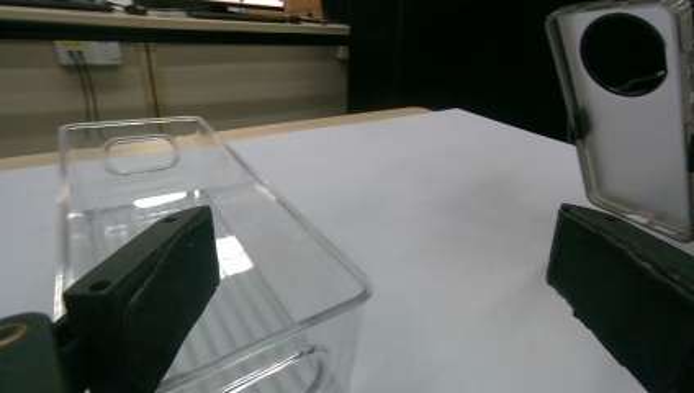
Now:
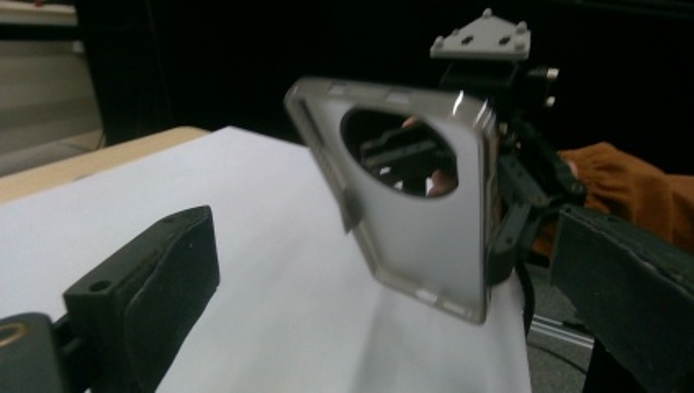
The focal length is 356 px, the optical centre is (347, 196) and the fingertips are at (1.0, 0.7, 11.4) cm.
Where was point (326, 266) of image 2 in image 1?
[537, 204]
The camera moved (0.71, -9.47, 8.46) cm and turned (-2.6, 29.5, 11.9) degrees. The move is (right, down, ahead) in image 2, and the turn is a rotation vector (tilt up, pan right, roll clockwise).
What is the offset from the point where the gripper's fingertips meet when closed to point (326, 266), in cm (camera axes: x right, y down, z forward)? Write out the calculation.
Match in image 1: (537, 204)
Lens distortion: small
Corrected for the turn = (537, 204) rotated by (2.6, -29.5, -11.9) degrees = (336, 171)
Disparity in y = 171 - 266 = -95 px
Pixels from centre = 171 - 196 = -25 px
Depth = (focal length * move down - pixels from centre * move ahead) / disparity = (356 * (-9.47) - (-25) * 8.46) / (-95) = (-3371.32 - (-211.5)) / (-95) = -3159.82 / (-95) = 33.3 cm
Right of the camera = (x - centre x) * depth / focal length = (326 - 347) * 33.3 / 356 = -2.0 cm
Down from the camera = (y - centre y) * depth / focal length = (266 - 196) * 33.3 / 356 = 6.5 cm
Offset = (right, down, depth) - fingertips = (-2.0, 6.5, 33.3) - (1.0, 0.7, 11.4) = (-3.0, 5.8, 21.9) cm
Would the fingertips close on that exact spot? no
